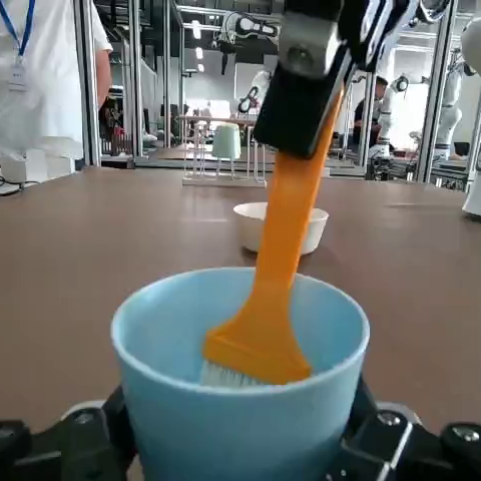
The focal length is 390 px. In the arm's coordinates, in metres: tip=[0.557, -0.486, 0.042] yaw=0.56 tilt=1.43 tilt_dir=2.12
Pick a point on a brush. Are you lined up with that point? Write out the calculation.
Brush: pixel (253, 350)
Going straight down, the gripper lands at: (250, 372)
Gap right in the image ≈ 0.002 m
Gap up in the image ≈ -0.010 m (measured in the arm's xy plane; from this camera angle, the point appears above the landing spot)
Image right, in the arm's axes = (cos(yaw), sin(yaw)) = (cos(0.56), sin(0.56)) = (0.847, 0.531)
Image up, in the arm's axes = (-sin(yaw), cos(yaw)) = (-0.531, 0.847)
Move = gap right × image right + gap up × image up = 0.002 × (0.847, 0.531) + (-0.010) × (-0.531, 0.847) = (0.007, -0.007) m
New position = tip + move = (0.557, -0.486) + (0.007, -0.007) = (0.564, -0.493) m
Length of the move = √(0.007² + (-0.007)²) = 0.010 m
Lined up (within 0.02 m)? 0.010 < 0.02, so yes
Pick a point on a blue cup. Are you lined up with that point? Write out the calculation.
Blue cup: pixel (199, 433)
Going straight down, the gripper lands at: (250, 372)
Gap right in the image ≈ -0.009 m
Gap up in the image ≈ -0.061 m
Image right, in the arm's axes = (cos(yaw), sin(yaw)) = (cos(0.56), sin(0.56)) = (0.847, 0.531)
Image up, in the arm's axes = (-sin(yaw), cos(yaw)) = (-0.531, 0.847)
Move = gap right × image right + gap up × image up = -0.009 × (0.847, 0.531) + (-0.061) × (-0.531, 0.847) = (0.025, -0.056) m
New position = tip + move = (0.557, -0.486) + (0.025, -0.056) = (0.582, -0.542) m
Length of the move = √(0.025² + (-0.056)²) = 0.061 m
Lined up (within 0.02 m)? 0.061 ≥ 0.02, so no
